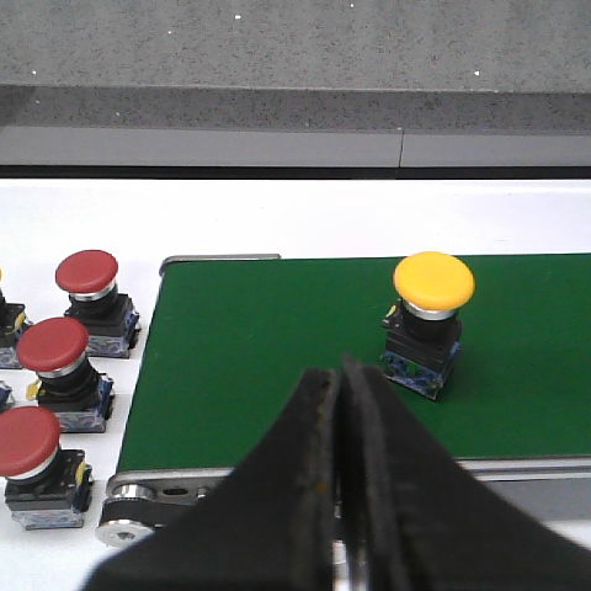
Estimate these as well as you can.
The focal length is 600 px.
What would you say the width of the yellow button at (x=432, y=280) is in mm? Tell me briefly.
The yellow button at (x=432, y=280): about 39 mm.

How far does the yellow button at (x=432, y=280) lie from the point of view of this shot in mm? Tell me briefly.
Around 290 mm.

